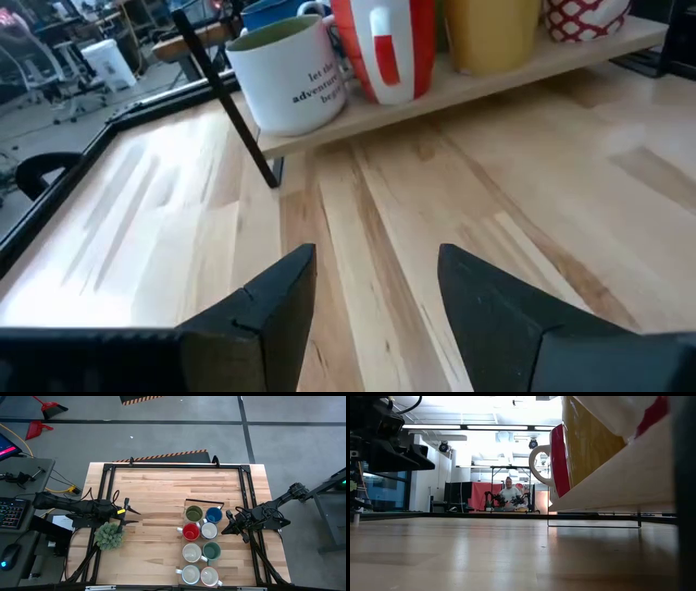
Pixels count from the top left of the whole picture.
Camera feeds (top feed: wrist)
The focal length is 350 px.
how much to move the arm left or right and up or down so it lines up with the mugs @ (289, 80)
No need to be exact.
Answer:
Correction is 7 centimeters to the left and 5 centimeters up.
How far away along the pointing direction is the mugs @ (289, 80) from the gripper fingertips? No need to be exact.
Answer:
24 centimeters more.
